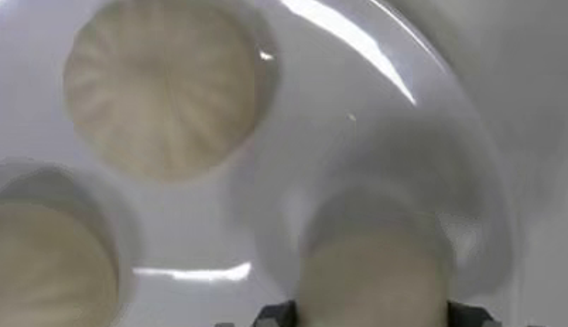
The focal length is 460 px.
What's the depth of pixel (264, 10) in this frame? Answer: 8.7 inches
Let me know the depth of pixel (45, 57). Answer: 9.2 inches
Give me the range from the camera to pixel (300, 174). Answer: 9.2 inches
Range to pixel (239, 312)? Answer: 9.3 inches
Pixel (86, 201): more than 6 inches from the lens or not? Answer: Yes
How far do you reckon pixel (45, 57) is from pixel (86, 201)? Answer: 2.7 inches
